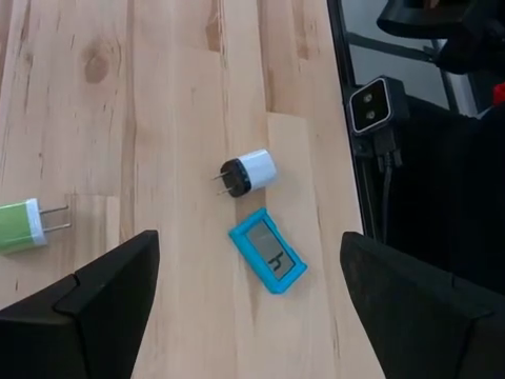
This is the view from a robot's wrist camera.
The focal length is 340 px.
A gripper sweeps horizontally across the image from the left edge to the right edge. Which does it pass first, the green-and-white plug adapter or the blue digital clock? the green-and-white plug adapter
If the camera had to face away from the green-and-white plug adapter, which way would it rotate, left or right? right
